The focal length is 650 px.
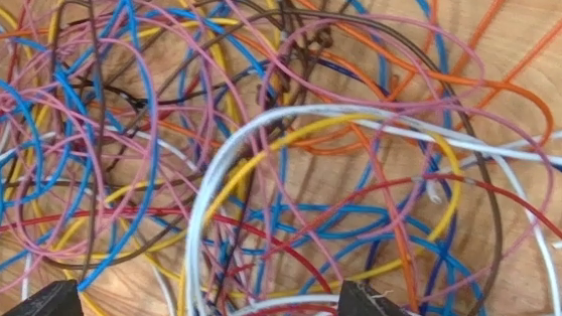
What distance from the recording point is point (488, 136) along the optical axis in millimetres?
218

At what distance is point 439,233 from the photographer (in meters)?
0.21

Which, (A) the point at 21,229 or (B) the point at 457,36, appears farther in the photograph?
(A) the point at 21,229

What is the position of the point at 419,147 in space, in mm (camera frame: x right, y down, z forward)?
(44, -3, 220)

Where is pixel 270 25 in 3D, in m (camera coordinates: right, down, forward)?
(-0.005, -0.046, 0.236)

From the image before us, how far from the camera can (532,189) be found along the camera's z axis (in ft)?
0.70

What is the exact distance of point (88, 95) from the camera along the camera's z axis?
9.82 inches

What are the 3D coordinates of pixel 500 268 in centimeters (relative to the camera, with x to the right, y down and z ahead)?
(6.9, 3.5, 21.2)

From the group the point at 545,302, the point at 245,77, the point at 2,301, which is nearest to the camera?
the point at 545,302

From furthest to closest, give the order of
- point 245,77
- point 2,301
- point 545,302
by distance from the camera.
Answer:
point 2,301 > point 245,77 > point 545,302

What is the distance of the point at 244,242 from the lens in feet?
0.74

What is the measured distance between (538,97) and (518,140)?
1.4 cm

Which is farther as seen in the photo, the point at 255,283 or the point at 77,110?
the point at 77,110

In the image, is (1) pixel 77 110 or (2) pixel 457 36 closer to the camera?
(2) pixel 457 36

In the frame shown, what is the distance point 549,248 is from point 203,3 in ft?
0.47

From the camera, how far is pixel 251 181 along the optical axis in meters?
0.23

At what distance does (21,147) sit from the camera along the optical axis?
255 millimetres

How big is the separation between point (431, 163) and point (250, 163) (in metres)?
0.06

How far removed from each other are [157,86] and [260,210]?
63mm

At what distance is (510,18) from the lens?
220mm

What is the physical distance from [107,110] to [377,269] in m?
0.12

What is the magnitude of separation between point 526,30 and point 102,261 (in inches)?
6.59

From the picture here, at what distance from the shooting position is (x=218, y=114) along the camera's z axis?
232 mm
